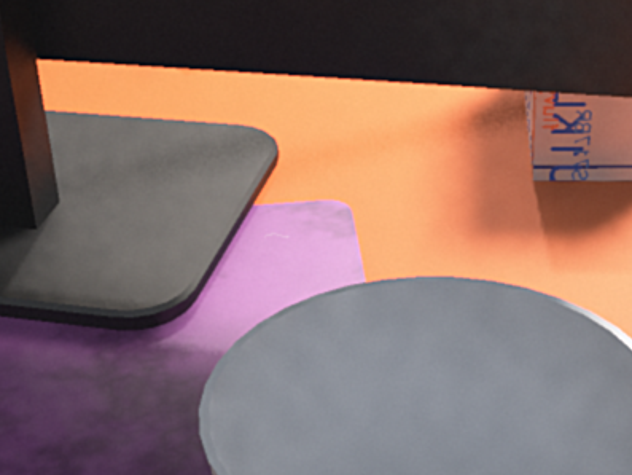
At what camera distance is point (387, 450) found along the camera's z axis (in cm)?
48.8

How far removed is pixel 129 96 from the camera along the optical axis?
2.484 ft

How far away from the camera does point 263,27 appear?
571 mm

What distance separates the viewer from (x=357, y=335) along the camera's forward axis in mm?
501

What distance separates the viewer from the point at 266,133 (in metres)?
0.689

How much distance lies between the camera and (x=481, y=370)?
49.9cm

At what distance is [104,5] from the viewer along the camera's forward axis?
1.917ft

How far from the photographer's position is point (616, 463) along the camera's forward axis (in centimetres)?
45.3

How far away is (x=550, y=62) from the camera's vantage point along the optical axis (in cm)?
54.8
